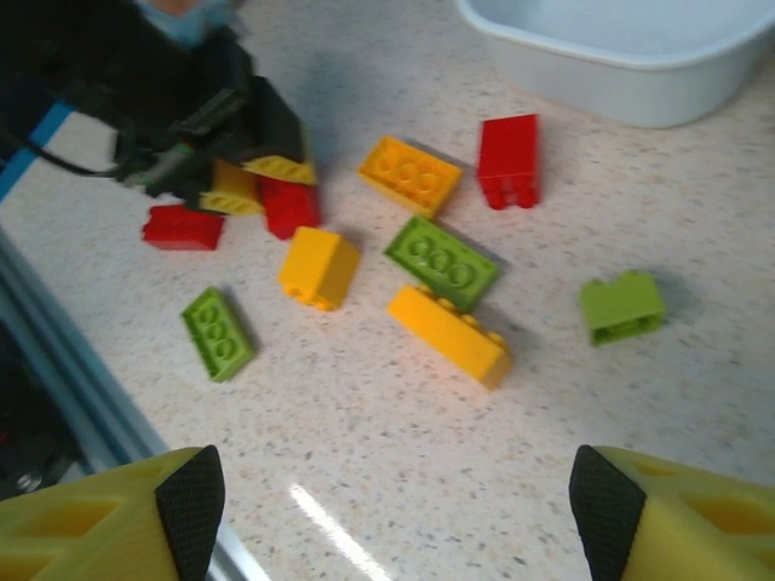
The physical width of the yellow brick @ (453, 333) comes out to 0.9 inches.
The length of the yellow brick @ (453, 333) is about 2.7 inches.
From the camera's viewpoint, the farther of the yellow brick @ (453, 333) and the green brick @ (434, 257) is the green brick.
